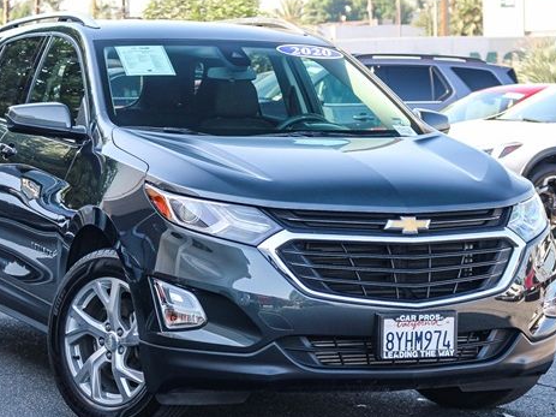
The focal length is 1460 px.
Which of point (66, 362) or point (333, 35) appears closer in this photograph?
point (66, 362)

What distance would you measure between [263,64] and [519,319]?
2043 mm

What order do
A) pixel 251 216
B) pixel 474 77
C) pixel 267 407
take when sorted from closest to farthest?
pixel 251 216
pixel 267 407
pixel 474 77

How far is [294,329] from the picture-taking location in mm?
5654

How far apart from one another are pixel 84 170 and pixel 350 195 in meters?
1.36

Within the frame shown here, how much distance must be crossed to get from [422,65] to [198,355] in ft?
48.2

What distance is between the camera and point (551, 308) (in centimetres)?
632

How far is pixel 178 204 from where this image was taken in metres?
5.83

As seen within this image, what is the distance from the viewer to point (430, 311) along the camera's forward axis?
578 cm

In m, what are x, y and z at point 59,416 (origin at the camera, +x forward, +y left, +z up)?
(6.54, 0.98, -0.93)

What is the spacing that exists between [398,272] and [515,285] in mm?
581

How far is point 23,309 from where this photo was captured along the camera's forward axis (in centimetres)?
715

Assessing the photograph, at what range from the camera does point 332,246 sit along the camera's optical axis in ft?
18.7

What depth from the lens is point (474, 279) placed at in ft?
19.6

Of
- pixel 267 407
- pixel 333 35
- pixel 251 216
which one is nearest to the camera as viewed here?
pixel 251 216

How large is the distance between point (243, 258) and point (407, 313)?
0.68m

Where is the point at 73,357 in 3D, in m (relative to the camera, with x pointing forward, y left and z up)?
(6.37, 0.89, -0.65)

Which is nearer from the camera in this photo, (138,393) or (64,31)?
(138,393)

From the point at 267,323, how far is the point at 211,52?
201cm

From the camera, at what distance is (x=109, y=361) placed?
20.4ft

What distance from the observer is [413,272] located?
5.79m

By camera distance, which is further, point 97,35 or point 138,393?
point 97,35

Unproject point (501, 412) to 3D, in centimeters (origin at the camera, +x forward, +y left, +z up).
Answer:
(683, -104, -95)
